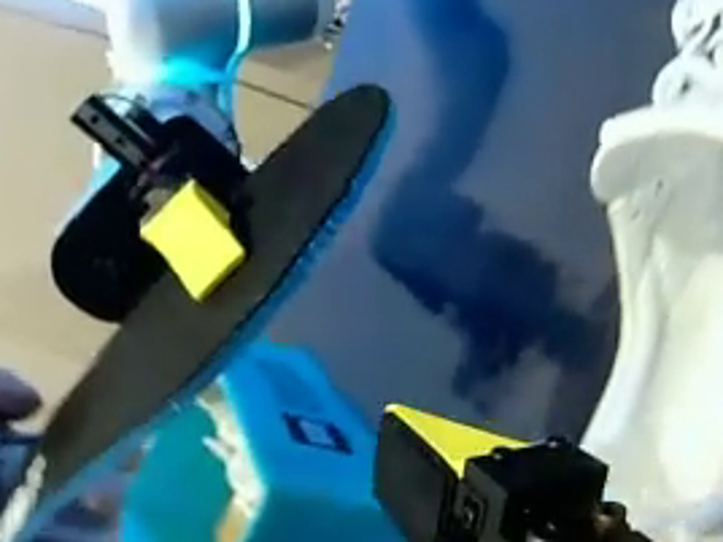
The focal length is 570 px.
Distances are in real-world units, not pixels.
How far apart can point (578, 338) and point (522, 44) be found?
268mm

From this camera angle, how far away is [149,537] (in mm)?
653

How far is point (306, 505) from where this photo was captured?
35.0 cm

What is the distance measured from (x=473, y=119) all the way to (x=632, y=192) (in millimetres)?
353

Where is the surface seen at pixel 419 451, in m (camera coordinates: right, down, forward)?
(0.012, 0.033, 0.104)

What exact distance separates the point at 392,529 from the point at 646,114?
0.334 meters

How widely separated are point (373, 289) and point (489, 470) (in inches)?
20.84

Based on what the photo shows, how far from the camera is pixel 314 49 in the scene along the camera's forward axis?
2.231m

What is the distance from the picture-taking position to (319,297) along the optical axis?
29.10 inches

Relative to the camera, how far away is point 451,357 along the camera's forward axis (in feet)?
1.513

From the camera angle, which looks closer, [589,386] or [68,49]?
[589,386]

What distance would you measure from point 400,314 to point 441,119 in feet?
0.660

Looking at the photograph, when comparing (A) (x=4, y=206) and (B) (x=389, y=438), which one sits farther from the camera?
(A) (x=4, y=206)

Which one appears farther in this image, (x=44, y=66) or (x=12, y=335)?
(x=12, y=335)

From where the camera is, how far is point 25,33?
1.836 metres

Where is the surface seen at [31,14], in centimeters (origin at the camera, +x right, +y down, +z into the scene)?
(-126.5, -102.2, 181.4)

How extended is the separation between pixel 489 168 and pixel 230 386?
0.294m

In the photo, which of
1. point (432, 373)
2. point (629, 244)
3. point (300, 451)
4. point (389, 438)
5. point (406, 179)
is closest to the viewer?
point (389, 438)

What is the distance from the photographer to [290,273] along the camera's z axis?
0.152 m

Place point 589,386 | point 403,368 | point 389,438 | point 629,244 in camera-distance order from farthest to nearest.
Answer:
1. point 403,368
2. point 589,386
3. point 629,244
4. point 389,438

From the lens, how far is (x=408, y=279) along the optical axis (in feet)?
1.833

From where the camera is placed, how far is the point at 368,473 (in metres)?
0.421

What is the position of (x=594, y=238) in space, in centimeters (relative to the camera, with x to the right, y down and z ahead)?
(15.7, -1.6, 35.6)
